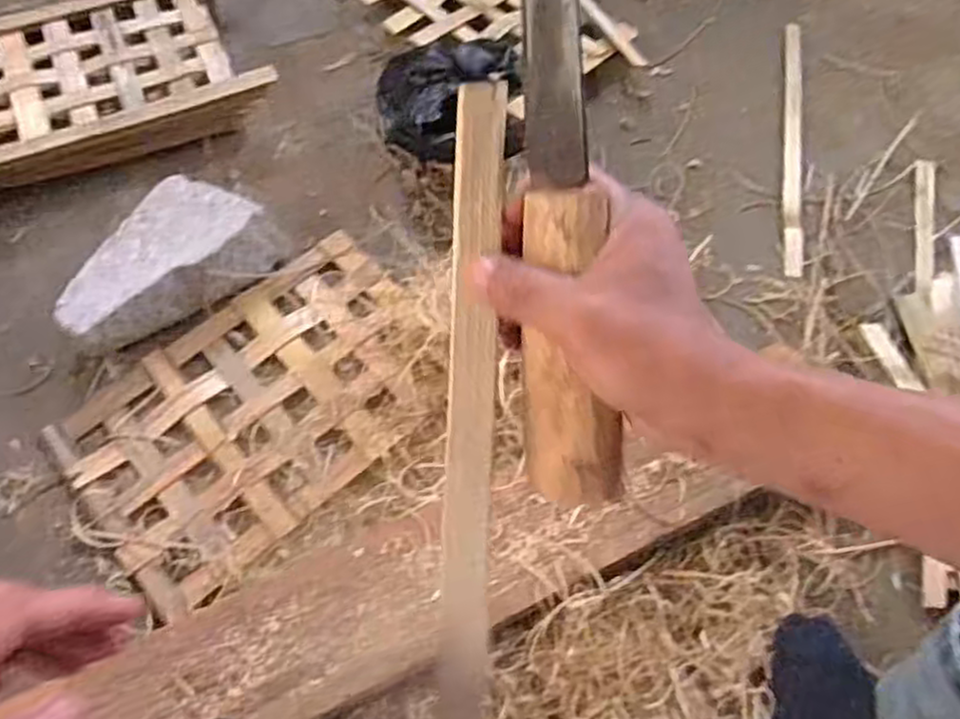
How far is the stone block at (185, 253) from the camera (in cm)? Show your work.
Opposite edges: (55, 322), (258, 203)
True size ≈ 23.8 cm
Size in the image = sqrt((258 - 55)^2 + (322 - 203)^2) = 235 px
Focal length ≈ 760 px
Distance from the camera = focal length * true size / size in the image = 760 * 23.8 / 235 = 77.0 cm
